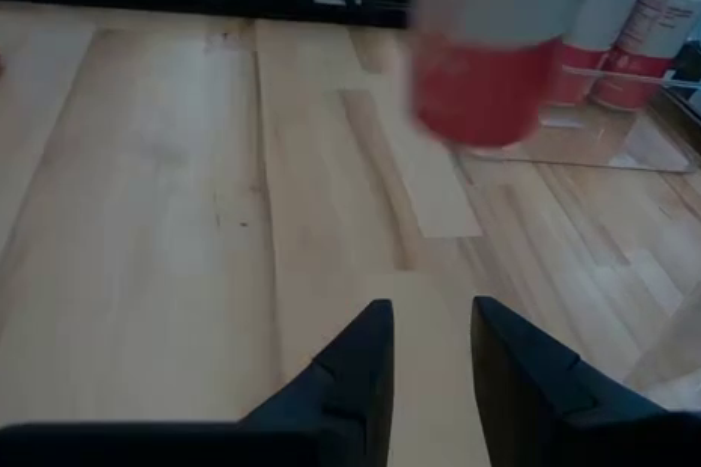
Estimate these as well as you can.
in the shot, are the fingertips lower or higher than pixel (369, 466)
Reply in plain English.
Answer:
The fingertips are higher in the shot.
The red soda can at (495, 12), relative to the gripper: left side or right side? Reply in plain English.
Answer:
Relative to the end effector, the red soda can at (495, 12) falls on the right.
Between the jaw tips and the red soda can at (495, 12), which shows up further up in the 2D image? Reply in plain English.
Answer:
In the 2D image, the red soda can at (495, 12) appears further up.
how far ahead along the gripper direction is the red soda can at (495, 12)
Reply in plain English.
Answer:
Looking down the gripper's axis, the fingertips are behind the red soda can at (495, 12) by 0.102 metres.
